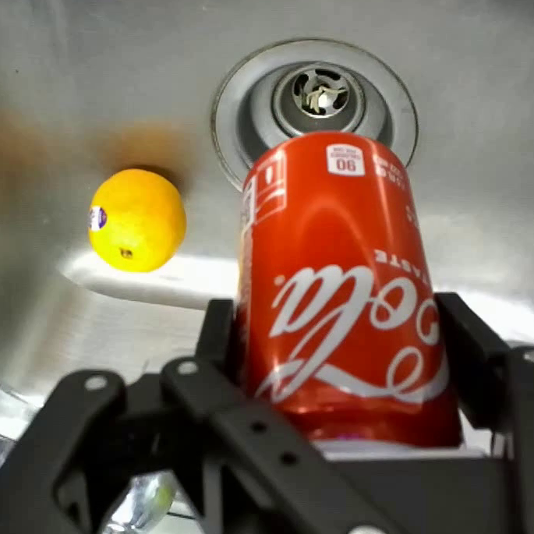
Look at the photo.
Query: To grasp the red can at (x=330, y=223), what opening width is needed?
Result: 5.0cm
